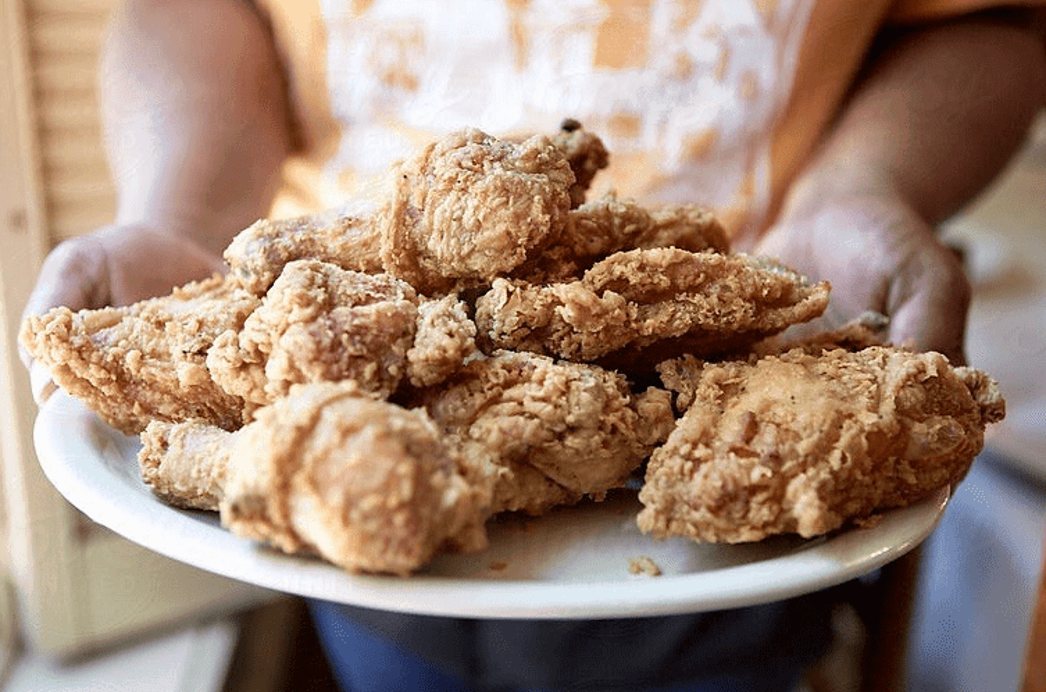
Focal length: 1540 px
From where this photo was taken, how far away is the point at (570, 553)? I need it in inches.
I'd estimate 19.0 inches.

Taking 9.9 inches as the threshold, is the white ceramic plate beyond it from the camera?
Yep.

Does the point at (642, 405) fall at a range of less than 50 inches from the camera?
Yep.

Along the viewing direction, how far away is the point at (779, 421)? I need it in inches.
19.4 inches, roughly.

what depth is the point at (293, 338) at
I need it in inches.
I'd say 19.0 inches.

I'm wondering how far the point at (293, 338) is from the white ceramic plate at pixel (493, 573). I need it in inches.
It's about 3.8 inches.

